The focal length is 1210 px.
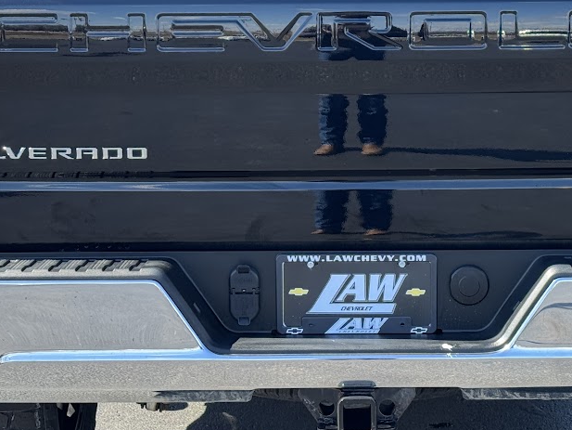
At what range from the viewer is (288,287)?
297cm

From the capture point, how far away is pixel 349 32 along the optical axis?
282cm

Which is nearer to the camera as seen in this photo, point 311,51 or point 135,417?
point 311,51

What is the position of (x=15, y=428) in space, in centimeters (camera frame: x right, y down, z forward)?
(-75, 59, 346)

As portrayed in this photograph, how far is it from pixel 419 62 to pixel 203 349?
840 mm

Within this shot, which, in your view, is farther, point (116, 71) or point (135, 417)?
point (135, 417)

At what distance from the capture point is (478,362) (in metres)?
2.82

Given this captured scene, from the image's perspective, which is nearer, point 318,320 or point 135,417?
point 318,320

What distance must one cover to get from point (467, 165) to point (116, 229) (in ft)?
2.82

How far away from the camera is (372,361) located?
284 centimetres

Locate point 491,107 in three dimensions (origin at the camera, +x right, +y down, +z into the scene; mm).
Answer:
(487, -254, 2828)

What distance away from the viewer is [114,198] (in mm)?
2932

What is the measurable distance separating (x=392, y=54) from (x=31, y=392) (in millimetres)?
1172

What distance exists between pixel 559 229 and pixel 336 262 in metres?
0.54

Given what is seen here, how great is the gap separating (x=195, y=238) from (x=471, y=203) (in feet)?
2.21

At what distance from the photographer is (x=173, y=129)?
2.89 m

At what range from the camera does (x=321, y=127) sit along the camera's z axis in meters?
2.87

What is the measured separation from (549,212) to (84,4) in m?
1.21

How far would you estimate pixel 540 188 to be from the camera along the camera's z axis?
287cm

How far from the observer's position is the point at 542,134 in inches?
112

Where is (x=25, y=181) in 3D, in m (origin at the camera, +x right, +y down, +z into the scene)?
(-0.62, -0.08, 2.94)
